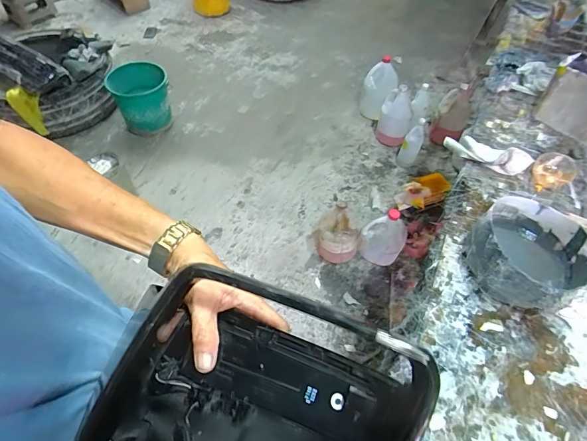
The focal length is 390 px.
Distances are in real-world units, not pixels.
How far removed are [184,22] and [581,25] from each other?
6.995 feet

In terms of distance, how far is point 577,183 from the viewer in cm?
83.4

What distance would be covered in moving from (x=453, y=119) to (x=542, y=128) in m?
0.953

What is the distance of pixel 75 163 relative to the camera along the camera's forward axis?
37.5 centimetres

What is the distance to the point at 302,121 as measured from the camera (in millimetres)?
1975

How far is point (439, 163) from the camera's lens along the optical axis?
1771 millimetres

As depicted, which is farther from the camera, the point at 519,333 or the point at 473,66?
the point at 473,66

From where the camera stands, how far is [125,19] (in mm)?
2472

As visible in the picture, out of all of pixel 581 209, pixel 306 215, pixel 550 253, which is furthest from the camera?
pixel 306 215

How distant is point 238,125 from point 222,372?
1768mm

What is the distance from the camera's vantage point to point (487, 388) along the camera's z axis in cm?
56.5

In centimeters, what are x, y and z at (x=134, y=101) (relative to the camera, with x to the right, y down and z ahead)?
(-70.5, -52.6, 171.8)

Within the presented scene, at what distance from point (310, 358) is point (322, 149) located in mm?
1593

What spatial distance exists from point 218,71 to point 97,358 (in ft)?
7.059

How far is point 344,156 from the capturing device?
6.024 ft

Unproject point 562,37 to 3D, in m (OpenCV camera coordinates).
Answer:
(0.792, -0.539, 1.141)

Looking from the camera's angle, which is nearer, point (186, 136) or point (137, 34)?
point (186, 136)

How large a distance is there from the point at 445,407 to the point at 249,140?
5.136 feet

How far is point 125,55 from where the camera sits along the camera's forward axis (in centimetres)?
229.3

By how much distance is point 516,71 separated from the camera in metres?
0.971

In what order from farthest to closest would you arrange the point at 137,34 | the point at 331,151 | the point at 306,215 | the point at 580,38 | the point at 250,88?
1. the point at 137,34
2. the point at 250,88
3. the point at 331,151
4. the point at 306,215
5. the point at 580,38

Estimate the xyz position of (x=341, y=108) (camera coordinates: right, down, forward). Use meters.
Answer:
(0.250, -0.582, 2.014)

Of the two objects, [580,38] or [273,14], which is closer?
[580,38]
